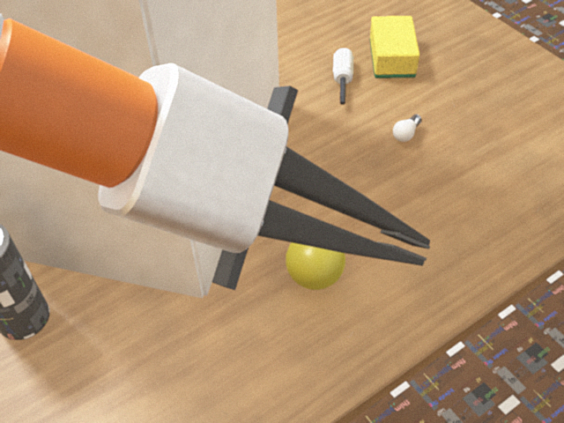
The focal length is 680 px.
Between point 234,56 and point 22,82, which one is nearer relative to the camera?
point 22,82

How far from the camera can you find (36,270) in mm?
739

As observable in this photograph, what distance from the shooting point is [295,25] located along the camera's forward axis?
39.56 inches

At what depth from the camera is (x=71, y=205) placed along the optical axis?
25.10 inches

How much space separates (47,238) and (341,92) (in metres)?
0.412

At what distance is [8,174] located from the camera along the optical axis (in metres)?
0.624

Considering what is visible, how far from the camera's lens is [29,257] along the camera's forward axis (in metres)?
0.738

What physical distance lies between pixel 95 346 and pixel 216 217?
44.7 cm

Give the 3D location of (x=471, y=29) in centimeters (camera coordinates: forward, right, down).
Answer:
(99.0, 27.7, -26.5)

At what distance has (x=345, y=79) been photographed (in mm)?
904

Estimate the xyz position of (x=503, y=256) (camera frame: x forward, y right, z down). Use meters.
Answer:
(0.736, 0.240, 0.049)

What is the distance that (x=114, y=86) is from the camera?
255mm

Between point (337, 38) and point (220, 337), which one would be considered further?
point (337, 38)

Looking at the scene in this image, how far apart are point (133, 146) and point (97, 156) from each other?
1.4cm

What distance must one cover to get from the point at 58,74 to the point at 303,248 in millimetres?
460

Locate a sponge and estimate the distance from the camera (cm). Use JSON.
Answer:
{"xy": [394, 47], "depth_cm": 90.4}

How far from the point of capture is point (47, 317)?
691 millimetres
